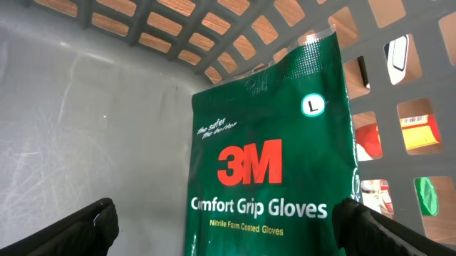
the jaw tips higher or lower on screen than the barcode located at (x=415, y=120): lower
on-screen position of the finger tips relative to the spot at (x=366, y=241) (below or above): above
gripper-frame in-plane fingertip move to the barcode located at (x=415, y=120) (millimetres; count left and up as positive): -297, -76
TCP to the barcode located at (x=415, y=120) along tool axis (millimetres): 262
